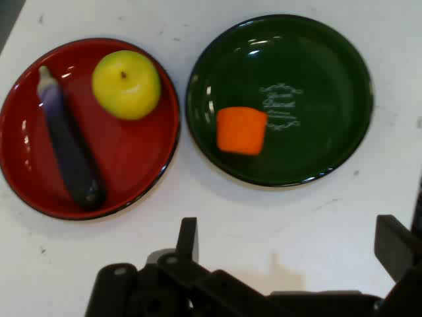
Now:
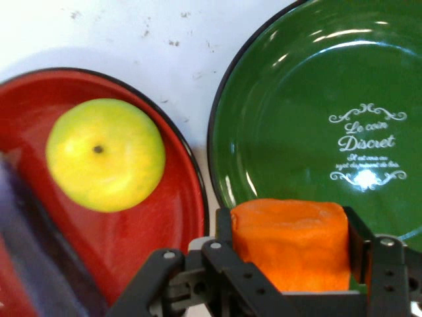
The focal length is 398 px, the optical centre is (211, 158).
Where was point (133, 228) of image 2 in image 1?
[131, 142]
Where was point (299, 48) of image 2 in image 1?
[246, 47]
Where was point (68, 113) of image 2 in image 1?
[110, 55]
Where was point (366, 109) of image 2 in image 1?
[281, 86]
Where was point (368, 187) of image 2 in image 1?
[278, 128]
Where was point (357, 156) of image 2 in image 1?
[273, 111]
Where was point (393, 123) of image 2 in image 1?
[295, 95]
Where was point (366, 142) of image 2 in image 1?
[279, 103]
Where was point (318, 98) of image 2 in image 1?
[254, 77]
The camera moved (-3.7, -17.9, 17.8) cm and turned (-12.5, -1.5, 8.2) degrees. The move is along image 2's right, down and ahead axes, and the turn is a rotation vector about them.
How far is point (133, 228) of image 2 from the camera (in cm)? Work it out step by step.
Same point in image 1: (131, 142)
Lens distortion: small
Corrected for the turn = (131, 142) rotated by (12.5, 1.5, -8.2) degrees = (132, 65)
Disparity in y = 65 − 228 = -163 px
Pixels from centre = 65 − 158 = -93 px
Depth = (focal length × move down − pixels from centre × move ahead) / disparity = (398 × (-17.9) − (-93) × 17.8) / (-163) = (-7124.2 − (-1655.4)) / (-163) = -5468.8 / (-163) = 33.6 cm
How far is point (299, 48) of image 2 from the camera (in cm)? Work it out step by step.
Same point in image 1: (246, 47)
Lens distortion: small
Corrected for the turn = (246, 47) rotated by (12.5, 1.5, -8.2) degrees = (236, -60)
Disparity in y = -60 − 48 = -108 px
Pixels from centre = -60 − 158 = -218 px
Depth = (focal length × move down − pixels from centre × move ahead) / disparity = (398 × (-17.9) − (-218) × 17.8) / (-108) = (-7124.2 − (-3880.4)) / (-108) = -3243.8 / (-108) = 30.0 cm
